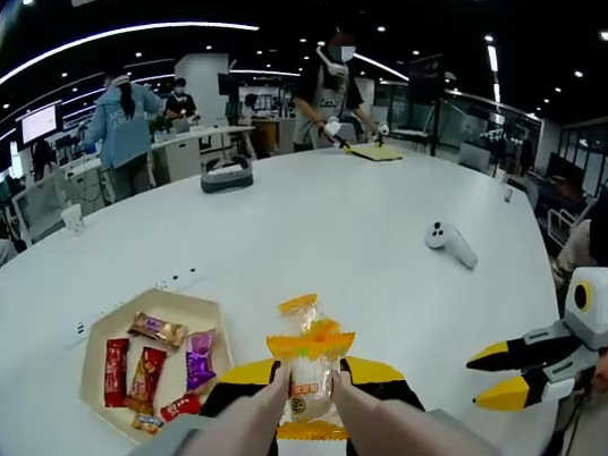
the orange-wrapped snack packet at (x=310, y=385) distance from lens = 0.10m.
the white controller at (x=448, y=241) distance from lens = 0.41m.
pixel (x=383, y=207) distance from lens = 0.61m.
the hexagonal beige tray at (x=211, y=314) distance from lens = 0.27m.
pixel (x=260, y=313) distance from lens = 0.30m.
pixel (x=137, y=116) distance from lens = 1.37m.
